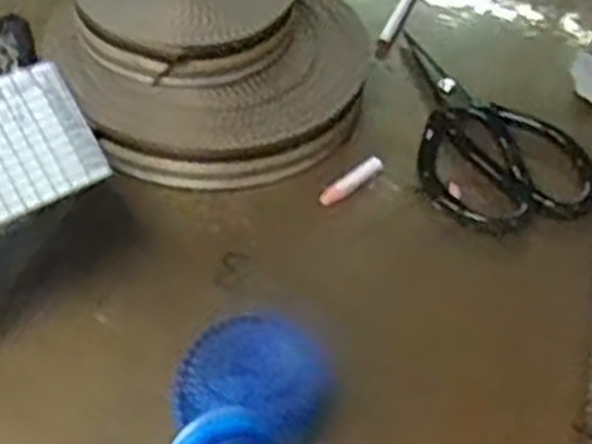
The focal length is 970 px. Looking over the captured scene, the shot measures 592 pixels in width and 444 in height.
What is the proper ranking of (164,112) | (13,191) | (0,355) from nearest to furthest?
1. (13,191)
2. (0,355)
3. (164,112)

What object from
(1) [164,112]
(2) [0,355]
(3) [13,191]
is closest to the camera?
(3) [13,191]

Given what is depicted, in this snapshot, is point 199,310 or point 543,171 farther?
point 543,171

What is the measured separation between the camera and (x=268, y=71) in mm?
572

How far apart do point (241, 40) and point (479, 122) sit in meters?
0.158

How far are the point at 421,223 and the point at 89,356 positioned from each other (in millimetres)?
197

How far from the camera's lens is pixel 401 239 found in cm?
54.7

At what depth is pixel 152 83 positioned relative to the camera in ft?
1.833

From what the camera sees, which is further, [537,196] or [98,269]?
[537,196]

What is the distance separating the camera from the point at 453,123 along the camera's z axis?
1.979 ft

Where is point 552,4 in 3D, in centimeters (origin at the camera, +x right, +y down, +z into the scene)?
(20.8, -17.6, 77.4)

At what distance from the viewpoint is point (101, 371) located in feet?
1.559

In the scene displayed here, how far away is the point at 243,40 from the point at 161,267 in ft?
0.471

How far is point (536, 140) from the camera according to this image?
59.7 centimetres

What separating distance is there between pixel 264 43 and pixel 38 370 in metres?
0.231

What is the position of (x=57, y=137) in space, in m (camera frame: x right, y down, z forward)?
(-0.109, -0.039, 0.440)

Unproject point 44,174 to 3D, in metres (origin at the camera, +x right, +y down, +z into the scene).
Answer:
(-0.112, -0.022, 0.433)

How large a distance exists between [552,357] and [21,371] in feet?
0.869

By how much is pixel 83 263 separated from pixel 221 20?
175mm

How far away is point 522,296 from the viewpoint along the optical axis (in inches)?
20.68

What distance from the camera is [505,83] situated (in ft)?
2.083

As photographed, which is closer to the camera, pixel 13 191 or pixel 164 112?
pixel 13 191

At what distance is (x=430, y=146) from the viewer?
59.1 centimetres
